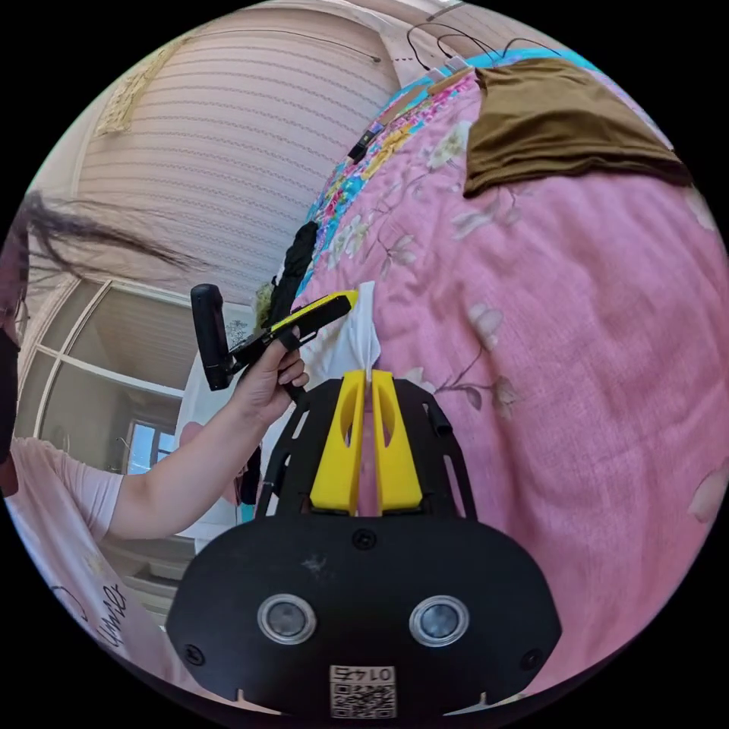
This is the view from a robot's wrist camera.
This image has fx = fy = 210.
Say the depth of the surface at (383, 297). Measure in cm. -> 26.4
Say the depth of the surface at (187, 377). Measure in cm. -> 153.6
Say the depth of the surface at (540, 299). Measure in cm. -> 10.5
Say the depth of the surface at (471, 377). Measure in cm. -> 14.4
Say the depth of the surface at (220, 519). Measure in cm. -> 105.2
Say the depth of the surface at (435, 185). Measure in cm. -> 21.6
